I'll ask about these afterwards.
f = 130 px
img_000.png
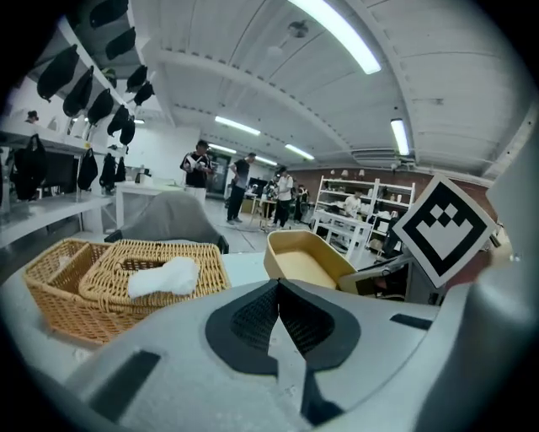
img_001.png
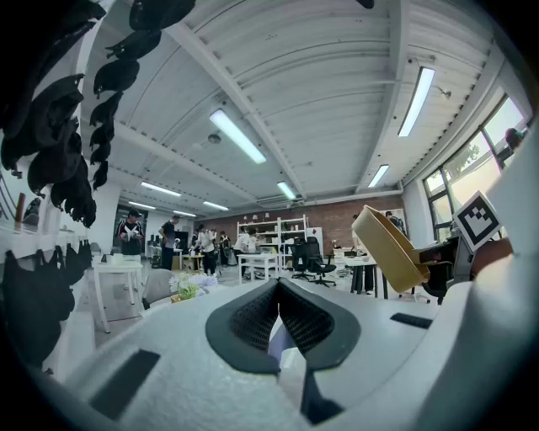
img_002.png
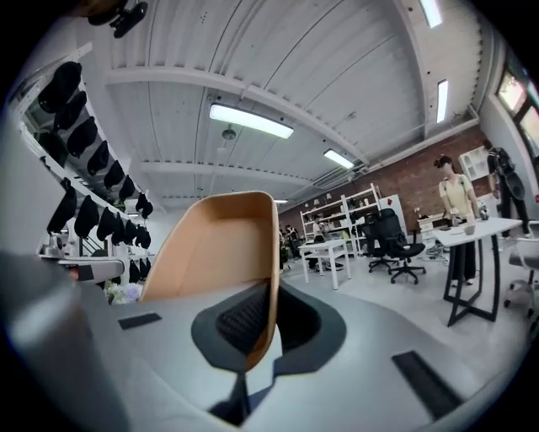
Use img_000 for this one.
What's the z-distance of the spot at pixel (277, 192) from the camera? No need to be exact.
Close to 3.0m.

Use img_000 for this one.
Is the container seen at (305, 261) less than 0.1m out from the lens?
no

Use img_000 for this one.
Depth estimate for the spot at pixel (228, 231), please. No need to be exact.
Its depth is about 2.4m.

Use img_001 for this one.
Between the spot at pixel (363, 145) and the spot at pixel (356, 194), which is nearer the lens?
The spot at pixel (363, 145).

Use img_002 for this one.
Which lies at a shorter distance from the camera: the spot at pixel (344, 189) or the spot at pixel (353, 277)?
The spot at pixel (353, 277) sits closer.

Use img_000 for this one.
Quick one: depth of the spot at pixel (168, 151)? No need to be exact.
Its depth is about 3.4m.

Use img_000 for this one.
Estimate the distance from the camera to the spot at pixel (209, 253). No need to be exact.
Around 0.2m.

